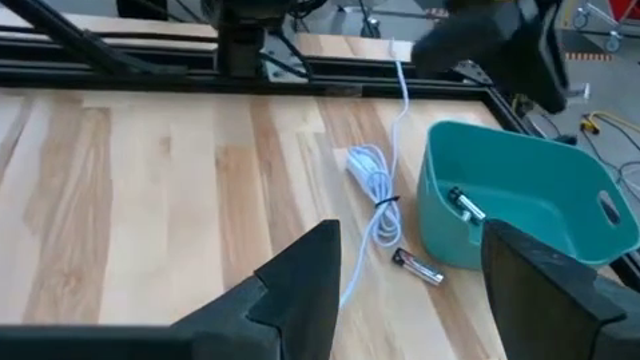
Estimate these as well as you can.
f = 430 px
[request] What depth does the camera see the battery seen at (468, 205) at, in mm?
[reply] Around 457 mm.
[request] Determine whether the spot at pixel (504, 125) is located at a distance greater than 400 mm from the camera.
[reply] Yep
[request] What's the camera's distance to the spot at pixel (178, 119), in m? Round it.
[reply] 0.51 m from the camera.
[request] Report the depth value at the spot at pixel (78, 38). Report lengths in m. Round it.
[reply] The spot at pixel (78, 38) sits about 0.48 m away.
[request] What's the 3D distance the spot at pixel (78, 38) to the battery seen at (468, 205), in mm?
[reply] It's about 452 mm.
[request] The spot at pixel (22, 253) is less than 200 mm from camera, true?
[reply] Nope
